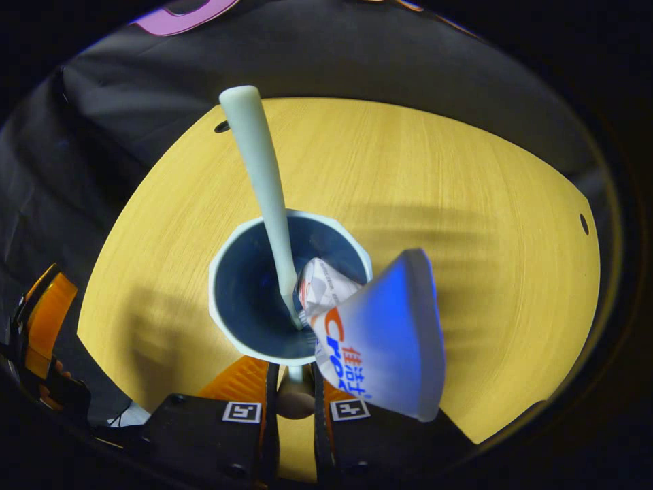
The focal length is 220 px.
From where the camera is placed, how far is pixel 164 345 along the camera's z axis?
0.624 feet

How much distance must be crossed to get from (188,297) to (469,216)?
0.356 m

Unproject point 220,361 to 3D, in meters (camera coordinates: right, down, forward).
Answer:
(-0.109, 0.144, 0.182)

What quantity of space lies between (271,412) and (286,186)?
261 mm

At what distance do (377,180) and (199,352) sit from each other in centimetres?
31.2

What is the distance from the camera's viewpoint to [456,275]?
197 mm

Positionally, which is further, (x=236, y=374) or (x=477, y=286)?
(x=477, y=286)

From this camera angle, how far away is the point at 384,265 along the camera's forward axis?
0.211 metres

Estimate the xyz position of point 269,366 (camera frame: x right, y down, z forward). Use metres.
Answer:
(-0.027, 0.070, 0.092)

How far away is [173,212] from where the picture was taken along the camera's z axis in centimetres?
27.0

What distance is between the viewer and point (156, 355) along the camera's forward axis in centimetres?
18.4

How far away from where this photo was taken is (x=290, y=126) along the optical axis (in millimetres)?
318

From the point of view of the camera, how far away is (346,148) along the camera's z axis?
0.281m

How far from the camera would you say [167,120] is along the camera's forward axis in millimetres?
440

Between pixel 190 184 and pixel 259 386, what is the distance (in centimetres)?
34.1

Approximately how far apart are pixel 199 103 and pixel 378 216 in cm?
63.0

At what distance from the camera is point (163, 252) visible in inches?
9.59

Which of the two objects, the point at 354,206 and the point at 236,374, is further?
the point at 354,206

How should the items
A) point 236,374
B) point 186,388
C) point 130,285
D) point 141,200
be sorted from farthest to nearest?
point 141,200
point 130,285
point 186,388
point 236,374

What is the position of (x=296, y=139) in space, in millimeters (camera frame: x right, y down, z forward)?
(-40, -187, 301)

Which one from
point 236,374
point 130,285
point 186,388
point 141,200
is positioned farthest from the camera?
point 141,200

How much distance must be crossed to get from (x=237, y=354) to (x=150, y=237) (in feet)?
0.807

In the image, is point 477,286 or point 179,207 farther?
point 179,207
